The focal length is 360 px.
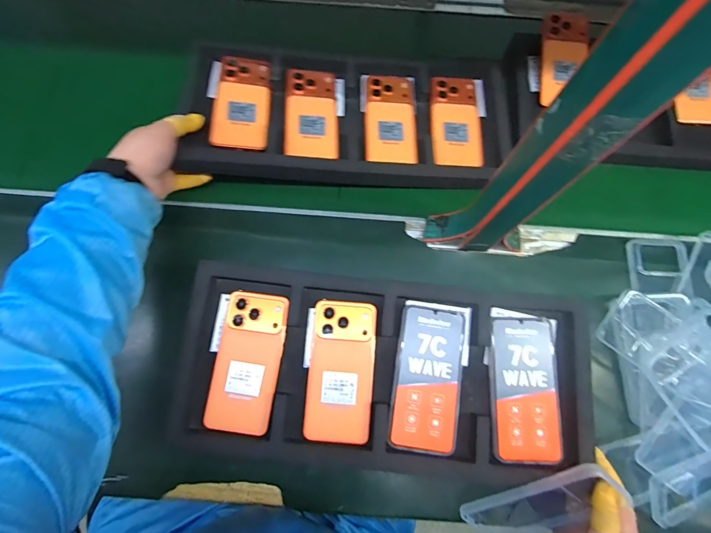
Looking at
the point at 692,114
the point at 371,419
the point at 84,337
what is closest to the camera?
the point at 84,337

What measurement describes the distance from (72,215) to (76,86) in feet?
1.758

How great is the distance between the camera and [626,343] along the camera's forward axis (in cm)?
50.1

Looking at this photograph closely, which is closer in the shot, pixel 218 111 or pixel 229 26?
pixel 218 111

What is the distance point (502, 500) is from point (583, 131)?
39.2 cm

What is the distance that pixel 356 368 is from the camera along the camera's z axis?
17.03 inches

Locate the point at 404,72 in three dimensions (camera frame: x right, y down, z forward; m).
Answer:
(0.081, -0.321, 0.589)

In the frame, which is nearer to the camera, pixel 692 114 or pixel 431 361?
pixel 431 361

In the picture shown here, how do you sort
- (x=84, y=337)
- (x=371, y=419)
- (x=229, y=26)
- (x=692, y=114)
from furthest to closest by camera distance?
(x=229, y=26) → (x=692, y=114) → (x=371, y=419) → (x=84, y=337)

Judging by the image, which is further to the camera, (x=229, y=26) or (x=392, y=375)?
(x=229, y=26)

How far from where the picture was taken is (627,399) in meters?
0.483

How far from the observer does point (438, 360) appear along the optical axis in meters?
0.431

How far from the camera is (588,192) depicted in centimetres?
63.7

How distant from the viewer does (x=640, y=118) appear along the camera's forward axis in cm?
23.5

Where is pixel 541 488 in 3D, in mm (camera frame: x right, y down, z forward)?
(196, 235, 377)

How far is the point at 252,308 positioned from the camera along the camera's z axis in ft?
1.458

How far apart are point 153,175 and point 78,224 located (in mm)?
109

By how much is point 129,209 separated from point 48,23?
141.9 cm

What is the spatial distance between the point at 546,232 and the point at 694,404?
29.0cm

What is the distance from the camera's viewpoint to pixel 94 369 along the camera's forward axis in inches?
13.13

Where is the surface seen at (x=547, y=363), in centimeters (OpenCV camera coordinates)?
(23.4, 11.8, 43.4)

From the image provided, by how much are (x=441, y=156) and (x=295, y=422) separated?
41.8 cm

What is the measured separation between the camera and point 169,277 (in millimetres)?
524
